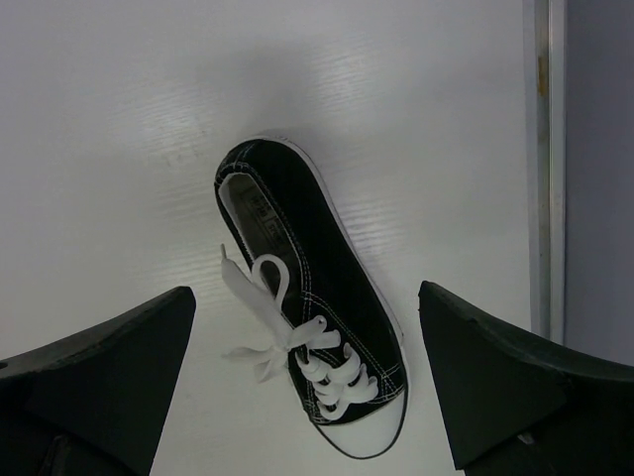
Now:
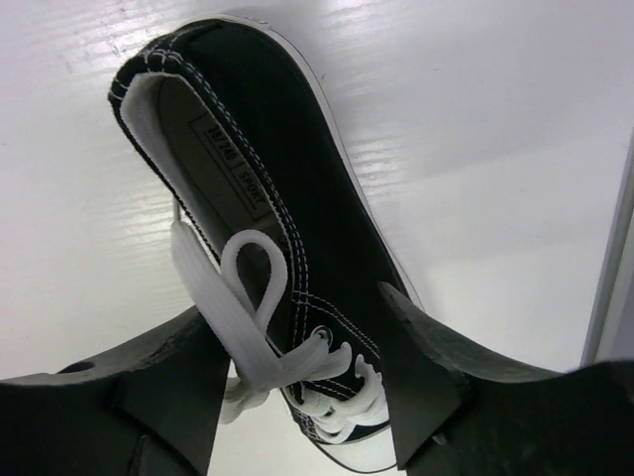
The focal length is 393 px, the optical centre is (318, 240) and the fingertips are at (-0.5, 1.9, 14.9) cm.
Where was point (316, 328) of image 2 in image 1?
[316, 316]
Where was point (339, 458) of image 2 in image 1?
[336, 441]
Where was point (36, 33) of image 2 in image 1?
[153, 146]
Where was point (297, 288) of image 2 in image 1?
[304, 289]
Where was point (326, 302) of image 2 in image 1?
[321, 300]
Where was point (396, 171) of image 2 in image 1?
[371, 223]
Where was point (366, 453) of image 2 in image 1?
[358, 437]
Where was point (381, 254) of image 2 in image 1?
[360, 275]
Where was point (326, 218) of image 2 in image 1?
[321, 249]
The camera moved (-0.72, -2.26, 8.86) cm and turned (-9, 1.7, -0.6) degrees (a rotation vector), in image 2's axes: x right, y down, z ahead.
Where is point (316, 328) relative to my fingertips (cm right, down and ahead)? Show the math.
Match in image 1: (316, 316)
Lens distortion: small
With the camera's turn undone = (316, 316) rotated by (9, -1.7, 0.6) degrees = (304, 253)
Shift in y = 253 - 328 = -75 px
Pixels from centre = 253 - 240 = 13 px
Depth = (focal length * move down - pixels from centre * move ahead) / shift = (393 * (-2.26) - 13 * 8.86) / (-75) = (-888.18 - 115.18) / (-75) = -1003.36 / (-75) = 13.4 cm
Right of the camera = (x - centre x) * depth / focal length = (316 - 318) * 13.4 / 393 = -0.1 cm
Down from the camera = (y - centre y) * depth / focal length = (328 - 240) * 13.4 / 393 = 3.0 cm
From the fingertips = (right, down, depth) - fingertips = (-0.1, 3.0, 13.4) - (-0.5, 1.9, 14.9) = (0.4, 1.1, -1.5) cm
Between the fingers? yes
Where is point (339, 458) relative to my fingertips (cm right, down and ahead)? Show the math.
Match in image 1: (336, 441)
Lens distortion: small
With the camera's turn undone = (336, 441) rotated by (9, -1.7, 0.6) degrees = (322, 368)
Shift in y = 368 - 458 = -90 px
Pixels from centre = 368 - 240 = 128 px
Depth = (focal length * move down - pixels from centre * move ahead) / shift = (393 * (-2.26) - 128 * 8.86) / (-90) = (-888.18 - 1134.08) / (-90) = -2022.26 / (-90) = 22.5 cm
Right of the camera = (x - centre x) * depth / focal length = (339 - 318) * 22.5 / 393 = 1.2 cm
Down from the camera = (y - centre y) * depth / focal length = (458 - 240) * 22.5 / 393 = 12.5 cm
From the fingertips = (right, down, depth) - fingertips = (1.2, 12.5, 22.5) - (-0.5, 1.9, 14.9) = (1.7, 10.6, 7.6) cm
Between the fingers? no
